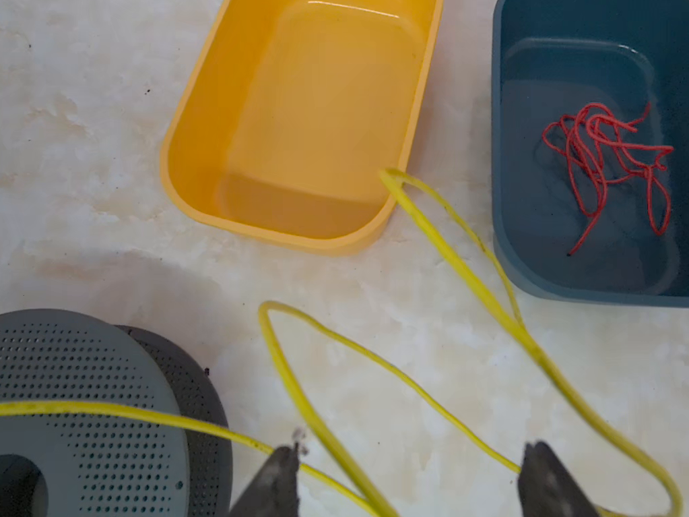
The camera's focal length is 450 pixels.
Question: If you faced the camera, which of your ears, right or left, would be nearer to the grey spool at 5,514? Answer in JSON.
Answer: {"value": "right"}

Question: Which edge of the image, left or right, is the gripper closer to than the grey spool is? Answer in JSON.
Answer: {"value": "right"}

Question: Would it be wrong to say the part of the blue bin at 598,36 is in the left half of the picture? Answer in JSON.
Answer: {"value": "yes"}

